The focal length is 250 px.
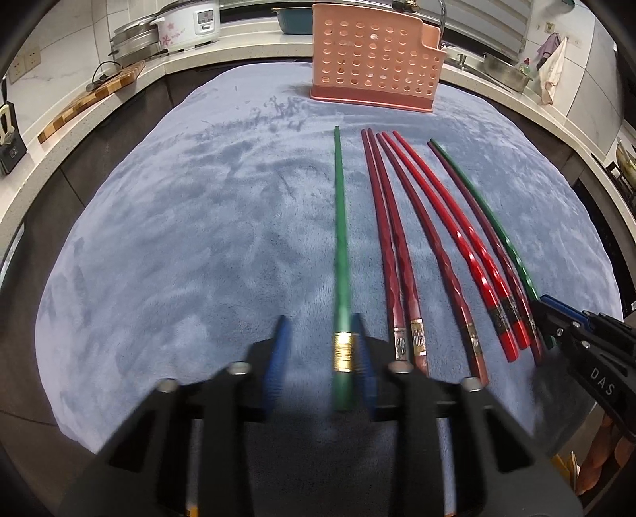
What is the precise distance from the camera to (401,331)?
0.392ft

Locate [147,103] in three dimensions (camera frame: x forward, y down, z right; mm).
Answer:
(427, -406, -449)

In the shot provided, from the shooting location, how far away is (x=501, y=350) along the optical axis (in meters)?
0.113

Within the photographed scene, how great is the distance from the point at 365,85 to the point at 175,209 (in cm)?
27.6

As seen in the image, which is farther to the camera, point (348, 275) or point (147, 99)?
point (147, 99)

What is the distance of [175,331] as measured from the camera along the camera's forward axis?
0.374 ft

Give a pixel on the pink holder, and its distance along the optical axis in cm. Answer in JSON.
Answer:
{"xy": [373, 64], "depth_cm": 23.5}

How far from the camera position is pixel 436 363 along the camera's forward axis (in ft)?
0.366

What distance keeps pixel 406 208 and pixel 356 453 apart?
16.0 cm

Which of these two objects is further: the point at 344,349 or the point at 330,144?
the point at 330,144

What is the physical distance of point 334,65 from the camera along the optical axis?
0.240 meters

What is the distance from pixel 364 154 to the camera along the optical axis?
0.667 feet

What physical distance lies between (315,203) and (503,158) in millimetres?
270

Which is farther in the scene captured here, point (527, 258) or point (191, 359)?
point (527, 258)

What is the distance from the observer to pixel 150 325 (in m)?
0.114

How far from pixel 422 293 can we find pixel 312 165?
0.423 ft

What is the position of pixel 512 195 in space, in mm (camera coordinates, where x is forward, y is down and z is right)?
(194, -68, 207)

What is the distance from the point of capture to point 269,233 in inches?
5.90
